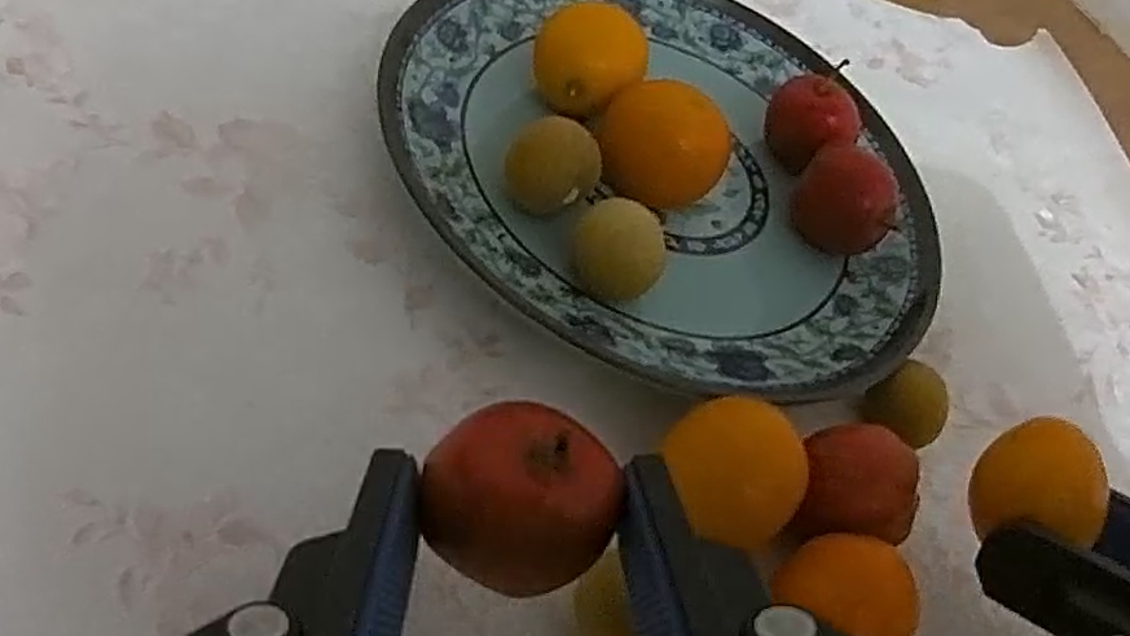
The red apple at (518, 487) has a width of 2.8 cm.
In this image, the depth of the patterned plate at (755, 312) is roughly 20.4 cm.
